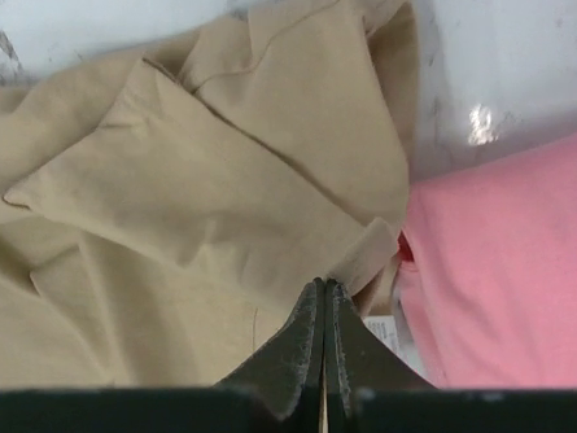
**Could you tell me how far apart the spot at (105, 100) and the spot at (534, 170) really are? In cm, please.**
roughly 19.2 cm

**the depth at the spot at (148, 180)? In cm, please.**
Maybe 23.7 cm.

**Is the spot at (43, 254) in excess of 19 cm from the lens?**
Yep

